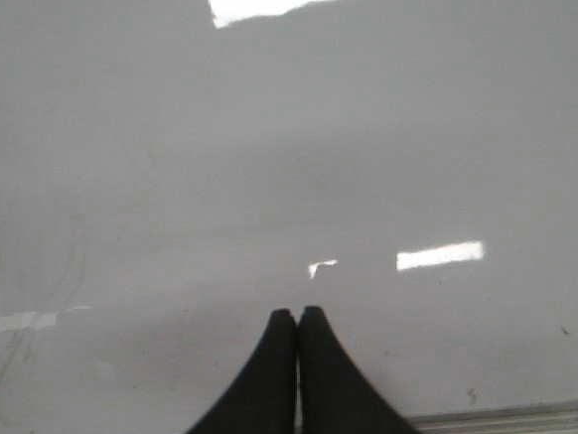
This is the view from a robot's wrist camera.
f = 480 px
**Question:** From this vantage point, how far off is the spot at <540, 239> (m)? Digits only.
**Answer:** 0.177

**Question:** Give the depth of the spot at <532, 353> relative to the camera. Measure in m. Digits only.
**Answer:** 0.177

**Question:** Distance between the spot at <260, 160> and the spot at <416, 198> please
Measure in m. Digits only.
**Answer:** 0.062

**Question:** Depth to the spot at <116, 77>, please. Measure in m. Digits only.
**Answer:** 0.201

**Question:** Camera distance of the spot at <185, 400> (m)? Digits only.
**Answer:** 0.196

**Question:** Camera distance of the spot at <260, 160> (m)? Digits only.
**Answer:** 0.193

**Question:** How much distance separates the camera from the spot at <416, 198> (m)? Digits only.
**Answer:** 0.184

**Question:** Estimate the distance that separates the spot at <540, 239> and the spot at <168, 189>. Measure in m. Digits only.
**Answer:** 0.143

